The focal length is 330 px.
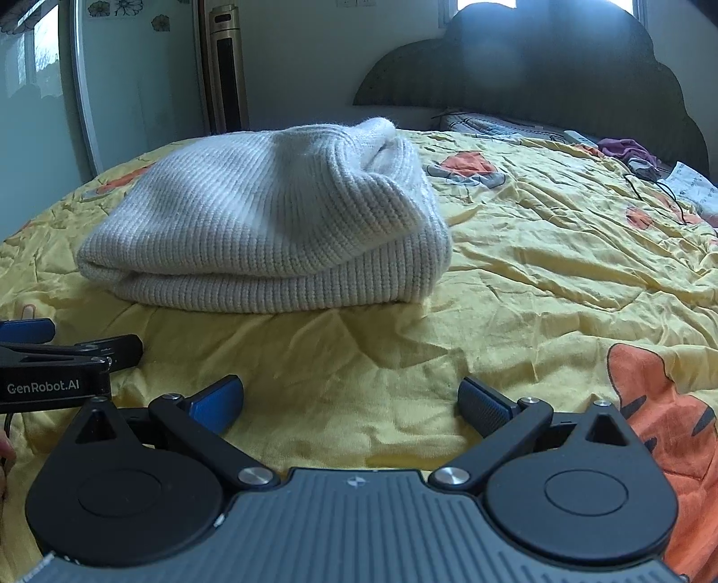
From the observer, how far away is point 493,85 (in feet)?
3.672

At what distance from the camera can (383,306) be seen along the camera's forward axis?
18.6cm

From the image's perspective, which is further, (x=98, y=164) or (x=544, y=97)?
(x=544, y=97)

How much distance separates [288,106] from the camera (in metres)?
1.301

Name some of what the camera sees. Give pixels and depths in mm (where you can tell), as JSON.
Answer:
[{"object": "sweater", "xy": [269, 224], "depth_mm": 179}, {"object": "black cable", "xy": [660, 193]}, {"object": "bedspread", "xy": [561, 278], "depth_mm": 208}]

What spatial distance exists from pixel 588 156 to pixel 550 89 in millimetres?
858

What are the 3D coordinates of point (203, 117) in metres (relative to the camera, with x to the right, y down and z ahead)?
(-0.736, -0.892, 1.328)

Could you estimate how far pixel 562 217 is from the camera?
27.6 cm

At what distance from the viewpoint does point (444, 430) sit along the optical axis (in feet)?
0.408

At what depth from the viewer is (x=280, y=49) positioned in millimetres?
1143

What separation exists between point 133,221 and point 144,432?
0.518 feet

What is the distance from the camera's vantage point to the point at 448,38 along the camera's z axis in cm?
103.1

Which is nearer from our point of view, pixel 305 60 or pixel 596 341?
pixel 596 341

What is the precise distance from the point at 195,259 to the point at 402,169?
0.131 metres

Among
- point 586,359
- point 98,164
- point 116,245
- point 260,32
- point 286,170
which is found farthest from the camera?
point 260,32

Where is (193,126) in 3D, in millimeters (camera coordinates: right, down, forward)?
(-751, -810, 1273)

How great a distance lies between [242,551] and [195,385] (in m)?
0.123

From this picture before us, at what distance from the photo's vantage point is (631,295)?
0.611ft
